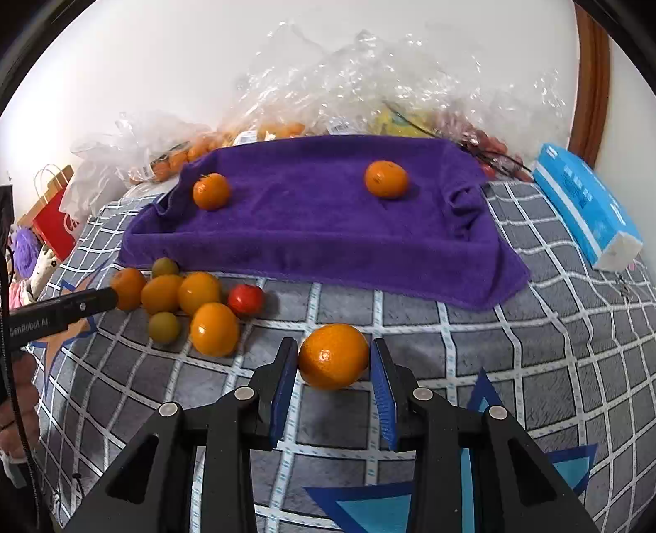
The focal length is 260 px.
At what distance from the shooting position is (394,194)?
8.95 inches

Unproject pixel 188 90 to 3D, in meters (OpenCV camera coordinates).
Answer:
(-0.291, -0.372, 0.382)

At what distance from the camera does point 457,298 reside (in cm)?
15.2

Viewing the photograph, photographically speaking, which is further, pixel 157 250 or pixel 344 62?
pixel 344 62

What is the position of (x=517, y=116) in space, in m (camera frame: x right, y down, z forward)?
(0.295, -0.243, 0.268)

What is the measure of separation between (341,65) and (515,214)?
32.7 cm

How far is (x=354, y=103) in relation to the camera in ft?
1.045

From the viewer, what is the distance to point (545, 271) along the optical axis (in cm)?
15.7

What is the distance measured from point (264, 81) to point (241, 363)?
16.18 inches

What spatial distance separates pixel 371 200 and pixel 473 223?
10.1 centimetres

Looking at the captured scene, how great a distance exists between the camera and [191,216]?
0.267 m

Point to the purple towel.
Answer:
[329, 231]

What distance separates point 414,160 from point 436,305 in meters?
0.200

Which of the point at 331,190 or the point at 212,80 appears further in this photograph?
the point at 212,80

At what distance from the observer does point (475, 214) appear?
169mm

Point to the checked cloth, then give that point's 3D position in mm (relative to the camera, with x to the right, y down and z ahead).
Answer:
(536, 329), at (135, 39, 122)

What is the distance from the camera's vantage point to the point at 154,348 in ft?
0.504

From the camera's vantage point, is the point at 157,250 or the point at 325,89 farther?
the point at 325,89

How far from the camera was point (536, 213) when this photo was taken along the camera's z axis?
201mm
